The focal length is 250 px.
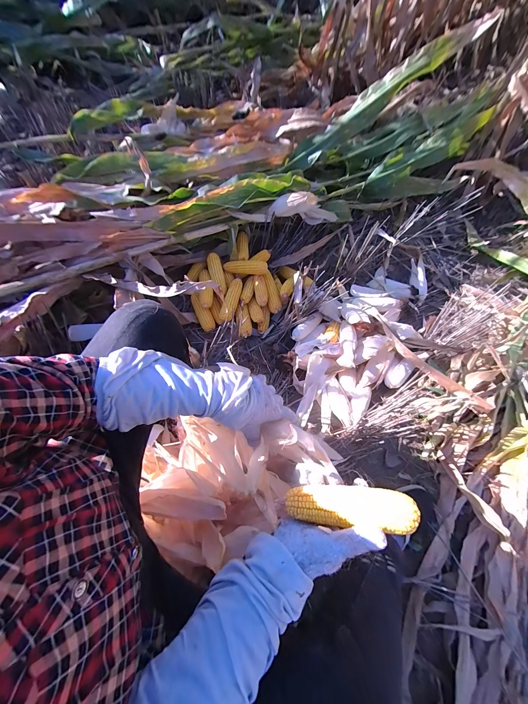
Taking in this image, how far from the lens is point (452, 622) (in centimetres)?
50.3

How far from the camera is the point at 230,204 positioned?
33.04 inches

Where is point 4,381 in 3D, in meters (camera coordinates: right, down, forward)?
(-0.251, 0.028, 0.245)

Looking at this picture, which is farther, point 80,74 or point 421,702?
point 80,74

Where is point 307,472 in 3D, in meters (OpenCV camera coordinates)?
(0.067, 0.185, 0.385)

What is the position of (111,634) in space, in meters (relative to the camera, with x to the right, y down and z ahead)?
(-0.141, 0.261, 0.235)

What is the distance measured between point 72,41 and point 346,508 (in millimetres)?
2671

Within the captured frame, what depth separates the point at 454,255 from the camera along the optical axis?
1.17m

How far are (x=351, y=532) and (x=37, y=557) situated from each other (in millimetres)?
321

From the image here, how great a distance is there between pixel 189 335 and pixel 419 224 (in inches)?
47.83

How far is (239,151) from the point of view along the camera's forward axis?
3.008ft

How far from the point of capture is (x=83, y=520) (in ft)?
0.85

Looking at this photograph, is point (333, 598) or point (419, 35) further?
point (419, 35)

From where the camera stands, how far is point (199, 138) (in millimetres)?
1028

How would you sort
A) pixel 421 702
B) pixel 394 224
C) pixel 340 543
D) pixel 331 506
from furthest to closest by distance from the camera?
pixel 394 224 > pixel 421 702 > pixel 331 506 > pixel 340 543

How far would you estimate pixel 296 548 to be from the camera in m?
0.32

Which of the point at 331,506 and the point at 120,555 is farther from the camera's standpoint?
the point at 331,506

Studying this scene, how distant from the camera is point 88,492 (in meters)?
0.28

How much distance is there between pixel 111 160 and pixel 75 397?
95.1 cm

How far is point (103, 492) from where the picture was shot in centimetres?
29.9

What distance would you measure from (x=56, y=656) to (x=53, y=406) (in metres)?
0.20

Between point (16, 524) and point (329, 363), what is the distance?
0.82m

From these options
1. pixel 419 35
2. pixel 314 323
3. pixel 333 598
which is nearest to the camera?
pixel 333 598
